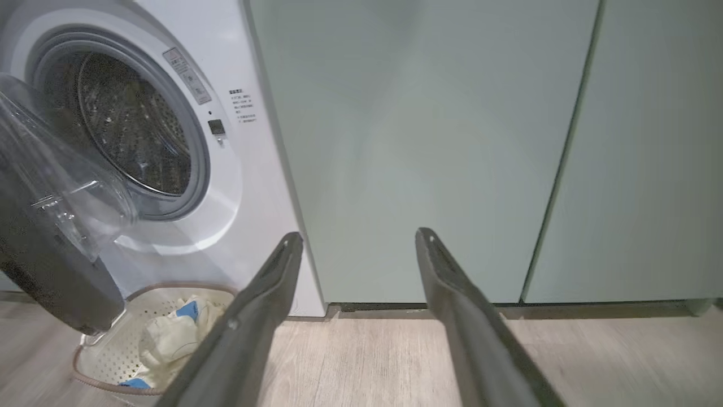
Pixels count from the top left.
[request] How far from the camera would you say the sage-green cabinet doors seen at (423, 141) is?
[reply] 404 mm.
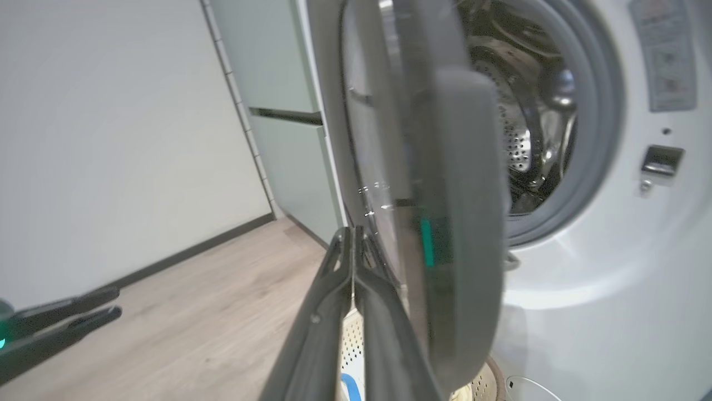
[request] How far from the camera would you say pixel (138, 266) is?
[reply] 1064 mm.
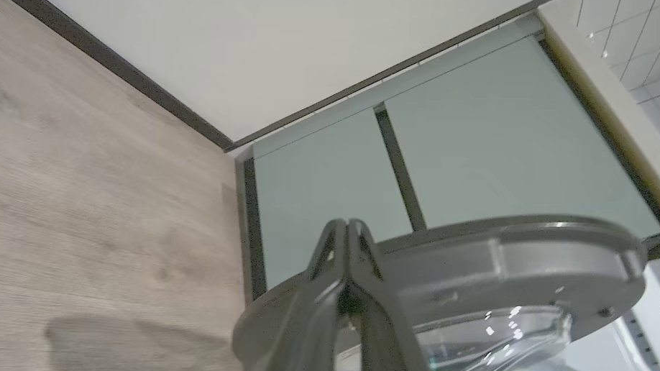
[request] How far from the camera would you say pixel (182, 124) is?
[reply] 966 mm.
